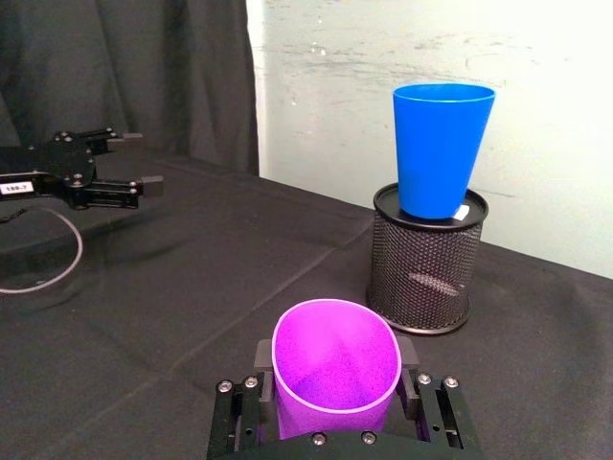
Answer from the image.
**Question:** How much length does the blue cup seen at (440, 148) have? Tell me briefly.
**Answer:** The span of the blue cup seen at (440, 148) along its longest direction is 9.8 centimetres.

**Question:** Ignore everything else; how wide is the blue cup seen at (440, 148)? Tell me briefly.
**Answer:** Width-wise, the blue cup seen at (440, 148) comes in at 5.2 centimetres.

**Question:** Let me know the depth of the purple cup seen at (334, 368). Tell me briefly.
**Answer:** Looking through the camera, the purple cup seen at (334, 368) is about 17.3 centimetres away.

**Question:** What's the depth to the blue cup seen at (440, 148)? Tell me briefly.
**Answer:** The blue cup seen at (440, 148) has a depth from the camera of 23.1 centimetres.

